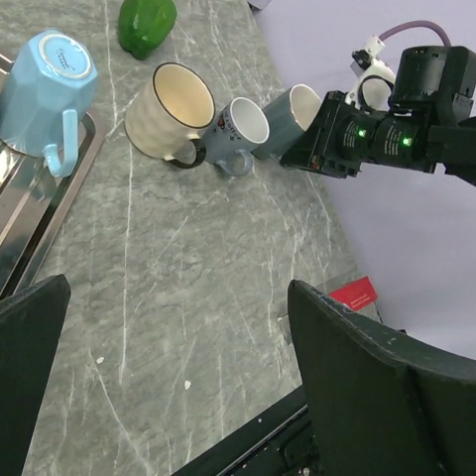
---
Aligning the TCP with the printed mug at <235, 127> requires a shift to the right.
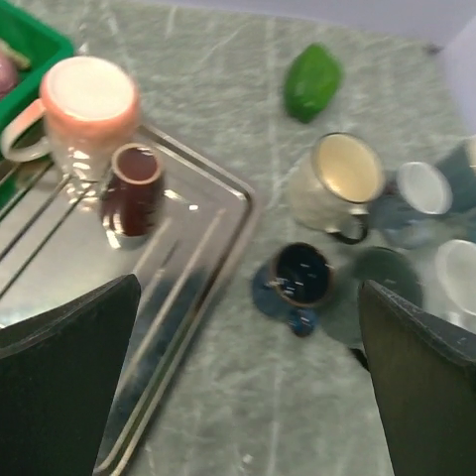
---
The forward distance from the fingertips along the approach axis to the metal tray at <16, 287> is 10.2 cm.
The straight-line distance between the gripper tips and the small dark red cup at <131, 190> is 21.7 cm.
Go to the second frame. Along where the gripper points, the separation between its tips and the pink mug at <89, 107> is 21.7 cm.
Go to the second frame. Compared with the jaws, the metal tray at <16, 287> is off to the left.
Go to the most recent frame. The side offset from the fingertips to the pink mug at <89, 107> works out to 14.6 cm to the left.
